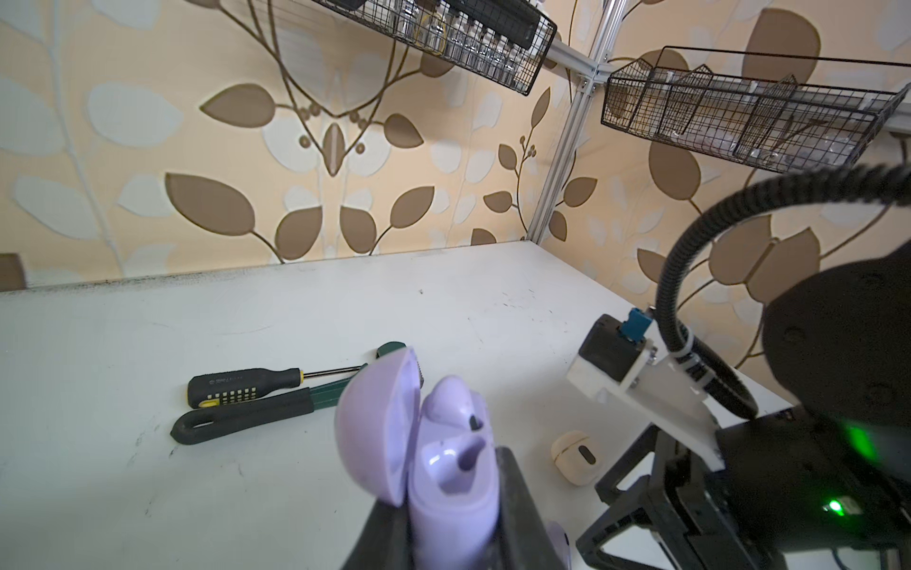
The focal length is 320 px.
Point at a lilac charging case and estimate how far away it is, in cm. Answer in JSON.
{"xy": [419, 456], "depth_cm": 7.5}
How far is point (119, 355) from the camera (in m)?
0.315
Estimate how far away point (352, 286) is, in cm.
50.9
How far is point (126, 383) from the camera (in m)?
0.293
